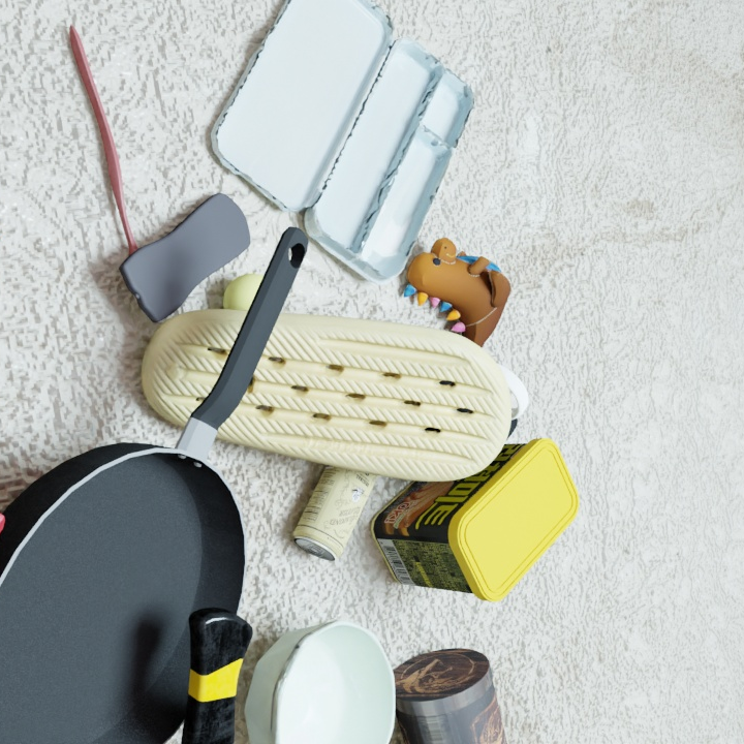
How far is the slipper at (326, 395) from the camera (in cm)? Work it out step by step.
Edge pixels: (142, 358), (512, 420)
Physical size parallel to the image plane ≈ 26.3 cm
Size in pixels = √((512 - 142)² + (420 - 358)²) = 375 px
Focal length ≈ 950 px
Depth = focal length · physical size / size in pixels = 950 · 26.3 / 375 = 66.6 cm
